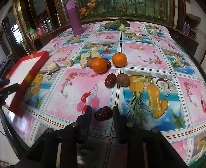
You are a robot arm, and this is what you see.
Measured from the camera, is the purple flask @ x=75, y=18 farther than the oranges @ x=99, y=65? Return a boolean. True
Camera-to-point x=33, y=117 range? 12.7 cm.
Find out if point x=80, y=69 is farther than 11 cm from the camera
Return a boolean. True
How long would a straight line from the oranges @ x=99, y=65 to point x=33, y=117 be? 18.6 cm.
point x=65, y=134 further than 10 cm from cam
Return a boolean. False
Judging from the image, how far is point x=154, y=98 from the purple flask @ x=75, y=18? 50.0 cm.
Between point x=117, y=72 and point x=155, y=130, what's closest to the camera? Point x=155, y=130.
